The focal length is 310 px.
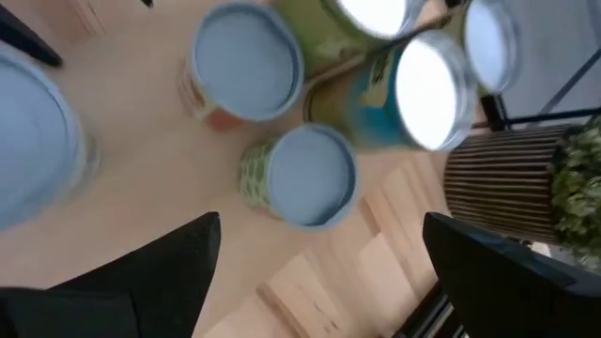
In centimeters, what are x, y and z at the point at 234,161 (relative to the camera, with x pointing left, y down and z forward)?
(4.6, -0.7, 21.8)

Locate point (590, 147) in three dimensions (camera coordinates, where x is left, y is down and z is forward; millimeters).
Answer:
(-254, -20, 263)

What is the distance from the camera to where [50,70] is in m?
0.169

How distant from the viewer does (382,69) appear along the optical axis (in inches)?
6.66

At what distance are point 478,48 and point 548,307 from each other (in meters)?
0.183

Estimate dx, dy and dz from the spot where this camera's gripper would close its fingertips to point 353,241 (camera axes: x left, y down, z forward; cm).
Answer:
(-4.7, 5.6, 21.2)

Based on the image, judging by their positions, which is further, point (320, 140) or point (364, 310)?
point (364, 310)

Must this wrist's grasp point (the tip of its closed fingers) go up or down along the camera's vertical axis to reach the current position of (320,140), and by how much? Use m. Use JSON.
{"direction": "up", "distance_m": 0.037}

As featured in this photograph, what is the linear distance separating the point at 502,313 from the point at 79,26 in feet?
0.920

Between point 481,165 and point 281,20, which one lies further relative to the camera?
point 481,165

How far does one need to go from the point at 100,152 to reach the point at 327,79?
158 millimetres

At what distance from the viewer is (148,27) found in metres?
0.192

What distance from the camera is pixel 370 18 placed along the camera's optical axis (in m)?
0.151

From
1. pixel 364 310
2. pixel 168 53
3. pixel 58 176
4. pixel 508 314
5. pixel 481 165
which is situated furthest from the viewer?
pixel 481 165

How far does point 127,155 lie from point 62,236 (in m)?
0.057

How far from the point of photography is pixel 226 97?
0.523 ft

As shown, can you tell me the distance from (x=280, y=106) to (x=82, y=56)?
120 millimetres

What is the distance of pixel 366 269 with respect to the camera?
0.330 meters

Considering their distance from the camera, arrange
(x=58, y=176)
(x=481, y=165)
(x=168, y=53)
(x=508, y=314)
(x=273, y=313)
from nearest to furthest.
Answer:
(x=508, y=314) → (x=58, y=176) → (x=168, y=53) → (x=273, y=313) → (x=481, y=165)

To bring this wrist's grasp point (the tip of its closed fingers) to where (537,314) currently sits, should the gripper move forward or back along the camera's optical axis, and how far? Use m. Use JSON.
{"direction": "back", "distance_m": 0.047}

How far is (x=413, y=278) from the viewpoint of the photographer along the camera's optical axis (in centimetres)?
36.4

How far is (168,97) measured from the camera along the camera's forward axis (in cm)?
19.8

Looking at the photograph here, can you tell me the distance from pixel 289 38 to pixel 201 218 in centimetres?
12.2

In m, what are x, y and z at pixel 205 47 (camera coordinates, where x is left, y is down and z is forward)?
(0.048, -0.063, 0.155)

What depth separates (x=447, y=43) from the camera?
0.177m

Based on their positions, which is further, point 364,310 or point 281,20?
point 364,310

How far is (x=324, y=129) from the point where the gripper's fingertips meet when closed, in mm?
88
